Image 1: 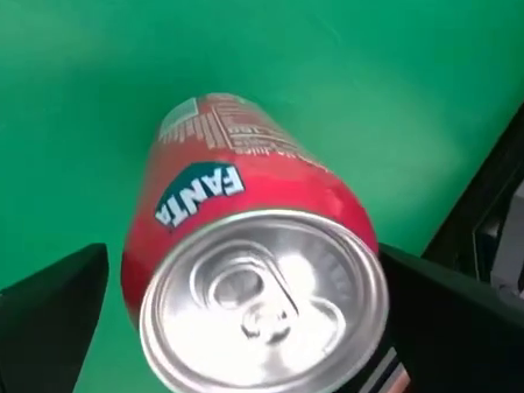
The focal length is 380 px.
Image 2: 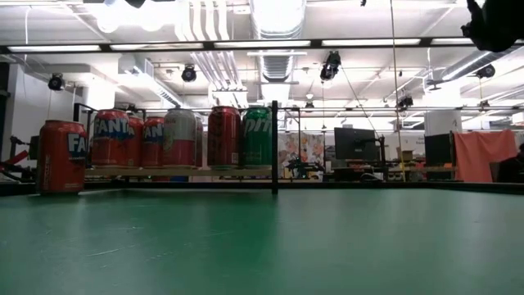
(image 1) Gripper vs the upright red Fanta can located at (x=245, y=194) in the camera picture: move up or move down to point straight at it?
Up from the camera's view.
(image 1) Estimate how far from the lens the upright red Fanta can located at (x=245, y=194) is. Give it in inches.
It's 3.1 inches away.
